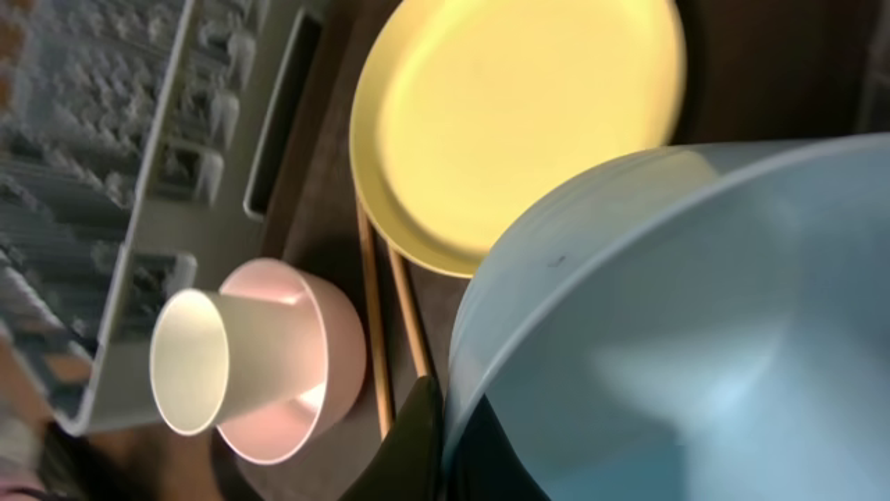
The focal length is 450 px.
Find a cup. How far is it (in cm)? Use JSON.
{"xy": [239, 355], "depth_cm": 22.8}
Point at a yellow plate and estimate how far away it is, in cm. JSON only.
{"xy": [518, 89], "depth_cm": 24.5}
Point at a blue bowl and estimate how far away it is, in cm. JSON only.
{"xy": [672, 340], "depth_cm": 13.2}
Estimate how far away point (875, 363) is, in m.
0.111
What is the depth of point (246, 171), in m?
0.315
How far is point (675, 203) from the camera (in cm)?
6.5
